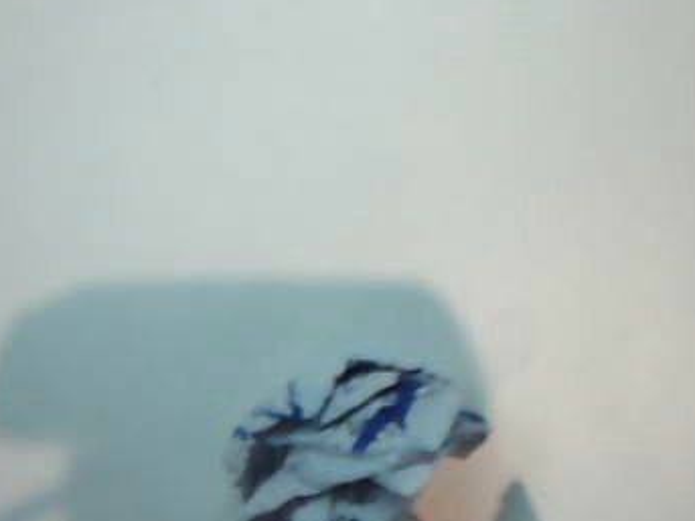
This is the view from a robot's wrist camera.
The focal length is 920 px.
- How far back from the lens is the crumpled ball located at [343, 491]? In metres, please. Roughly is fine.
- Approx. 0.14 metres
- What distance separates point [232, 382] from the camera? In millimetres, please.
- Approx. 170 millimetres
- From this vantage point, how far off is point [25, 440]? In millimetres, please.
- Approx. 173 millimetres
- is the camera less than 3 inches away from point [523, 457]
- Nope
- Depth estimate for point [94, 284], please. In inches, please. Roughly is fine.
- Approx. 7 inches
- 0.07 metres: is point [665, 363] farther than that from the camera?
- Yep
